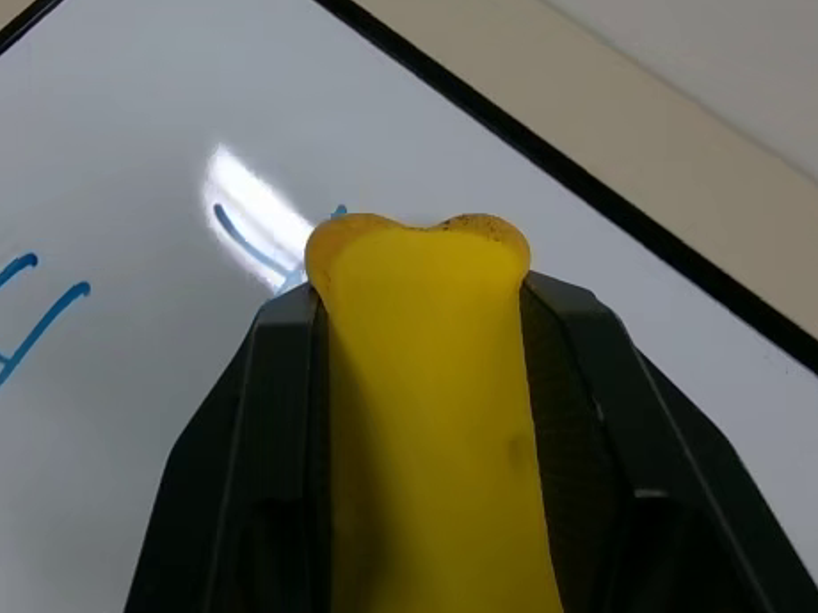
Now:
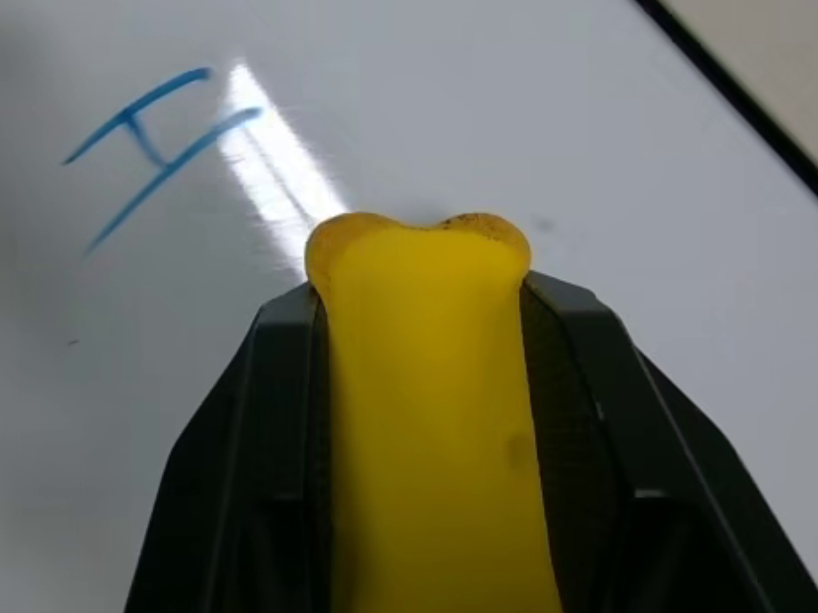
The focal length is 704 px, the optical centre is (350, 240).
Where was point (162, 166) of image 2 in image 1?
[8, 357]
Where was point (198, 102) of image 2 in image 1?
[33, 285]
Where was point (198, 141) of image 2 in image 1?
[39, 324]
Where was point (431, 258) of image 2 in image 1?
moved
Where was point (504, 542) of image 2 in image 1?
moved
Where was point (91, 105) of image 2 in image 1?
out of view
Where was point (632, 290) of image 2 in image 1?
hidden
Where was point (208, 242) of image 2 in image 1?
[62, 426]
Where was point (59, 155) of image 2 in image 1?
out of view
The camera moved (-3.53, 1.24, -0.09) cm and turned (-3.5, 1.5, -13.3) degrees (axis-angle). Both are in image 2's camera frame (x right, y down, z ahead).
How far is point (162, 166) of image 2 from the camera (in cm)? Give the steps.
In image 1: (8, 357)
Lens distortion: small
Corrected for the turn = (8, 357) rotated by (3.5, -1.5, 13.3) degrees = (-26, 230)
Shift in x = -26 − 162 = -188 px
Pixels from centre = -26 − 350 = -376 px
Depth = (focal length × move right − pixels from centre × move ahead) / shift = (704 × (-3.53) − (-376) × (-0.09)) / (-188) = (-2485.12 − 33.84) / (-188) = -2518.96 / (-188) = 13.4 cm
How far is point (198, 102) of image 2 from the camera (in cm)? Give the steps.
In image 1: (33, 285)
Lens distortion: small
Corrected for the turn = (33, 285) rotated by (3.5, -1.5, 13.3) degrees = (13, 165)
Shift in x = 13 − 198 = -185 px
Pixels from centre = 13 − 350 = -337 px
Depth = (focal length × move right − pixels from centre × move ahead) / shift = (704 × (-3.53) − (-337) × (-0.09)) / (-185) = (-2485.12 − 30.33) / (-185) = -2515.45 / (-185) = 13.6 cm
